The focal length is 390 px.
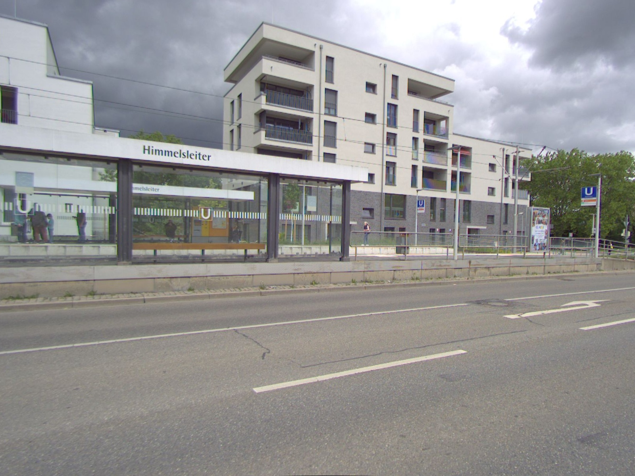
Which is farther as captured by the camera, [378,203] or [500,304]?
[378,203]

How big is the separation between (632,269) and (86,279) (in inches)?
950

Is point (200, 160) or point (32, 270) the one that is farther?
point (200, 160)

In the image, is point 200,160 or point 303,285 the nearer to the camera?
point 200,160

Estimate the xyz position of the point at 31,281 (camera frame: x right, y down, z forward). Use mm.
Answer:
(-5763, 842, 8091)

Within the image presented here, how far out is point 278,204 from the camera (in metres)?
10.8

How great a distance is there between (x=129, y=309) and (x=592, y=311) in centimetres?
965

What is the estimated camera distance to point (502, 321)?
23.3 feet

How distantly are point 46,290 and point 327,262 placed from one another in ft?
21.9

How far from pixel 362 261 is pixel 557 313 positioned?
554 centimetres

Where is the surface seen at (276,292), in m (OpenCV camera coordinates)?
(-1.05, 1.37, 10.18)

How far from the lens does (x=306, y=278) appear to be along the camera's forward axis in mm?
11086

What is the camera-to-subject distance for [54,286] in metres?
8.28

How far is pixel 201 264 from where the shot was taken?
9.71 m

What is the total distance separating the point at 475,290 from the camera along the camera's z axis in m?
11.3

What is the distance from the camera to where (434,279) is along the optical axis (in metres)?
12.9

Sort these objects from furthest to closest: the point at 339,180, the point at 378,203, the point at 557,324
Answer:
the point at 378,203
the point at 339,180
the point at 557,324

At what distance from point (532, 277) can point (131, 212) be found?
46.3 feet

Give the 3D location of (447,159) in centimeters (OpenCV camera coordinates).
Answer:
(1493, -867, 4436)

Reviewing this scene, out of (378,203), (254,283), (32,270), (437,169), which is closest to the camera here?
(32,270)

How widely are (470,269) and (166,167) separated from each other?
10948mm

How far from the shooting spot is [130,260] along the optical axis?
918 cm

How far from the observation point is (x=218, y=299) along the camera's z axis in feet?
30.1
